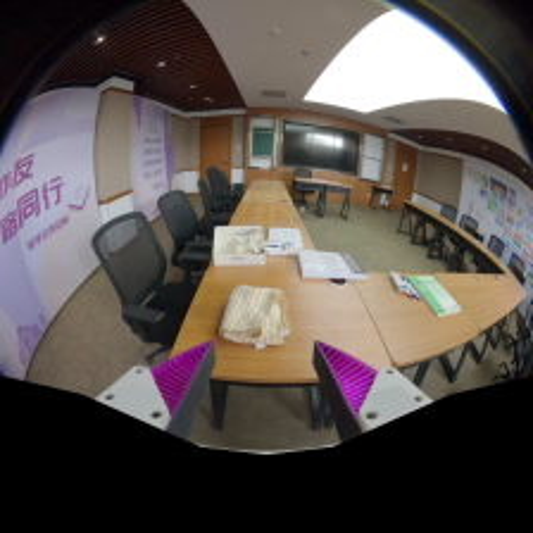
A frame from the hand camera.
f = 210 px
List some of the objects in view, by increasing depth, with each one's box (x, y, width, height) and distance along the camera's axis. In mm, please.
1. beige folded cloth: [219, 286, 71, 61]; 530 mm
2. green book: [409, 276, 53, 40]; 740 mm
3. white book: [297, 250, 69, 31]; 865 mm
4. white open box: [212, 226, 52, 40]; 905 mm
5. black mesh office chair: [90, 212, 105, 152]; 931 mm
6. white book: [264, 228, 38, 27]; 1071 mm
7. black mesh office chair: [157, 190, 55, 88]; 1494 mm
8. black mesh office chair: [197, 178, 34, 48]; 2082 mm
9. black mesh office chair: [207, 167, 33, 45]; 2707 mm
10. black mesh office chair: [219, 169, 26, 28]; 3164 mm
11. black mesh office chair: [293, 167, 23, 42]; 4756 mm
12. wooden door: [200, 117, 33, 66]; 4825 mm
13. large black screen: [283, 121, 76, 53]; 4984 mm
14. wooden door: [390, 143, 26, 66]; 5028 mm

